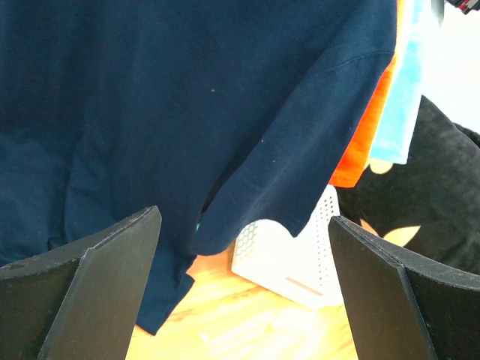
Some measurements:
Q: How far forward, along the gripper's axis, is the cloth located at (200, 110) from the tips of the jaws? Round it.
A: 15 cm
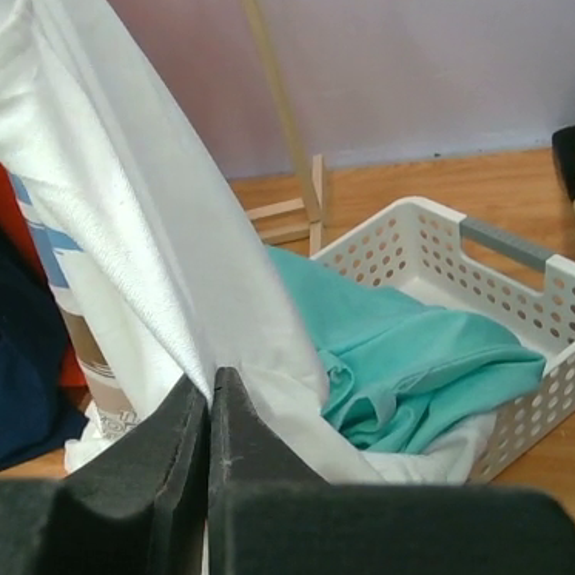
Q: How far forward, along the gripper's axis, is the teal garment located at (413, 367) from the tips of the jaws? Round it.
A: 11 cm
